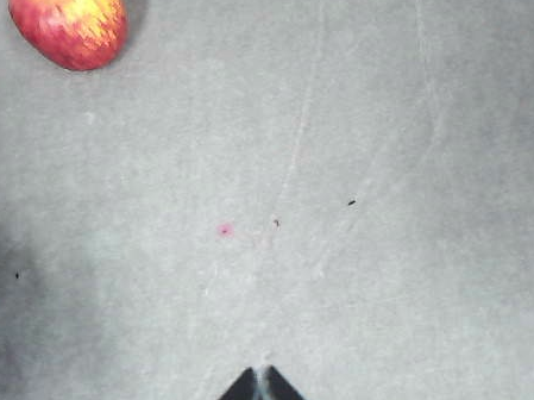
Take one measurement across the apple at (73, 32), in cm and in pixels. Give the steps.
Actual size ≈ 7.3 cm
Opposite edges: (19, 32), (127, 32)
Apparent size = 127 - 19 = 108 px
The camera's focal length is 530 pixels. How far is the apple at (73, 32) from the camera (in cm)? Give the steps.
Depth = focal length · actual size / apparent size = 530 · 7.3 / 108 = 35.8 cm
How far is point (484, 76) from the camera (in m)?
0.36
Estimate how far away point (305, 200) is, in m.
0.37
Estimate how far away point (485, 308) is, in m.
0.34
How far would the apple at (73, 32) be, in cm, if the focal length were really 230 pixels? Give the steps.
Depth = focal length · actual size / apparent size = 230 · 7.3 / 108 = 15.5 cm
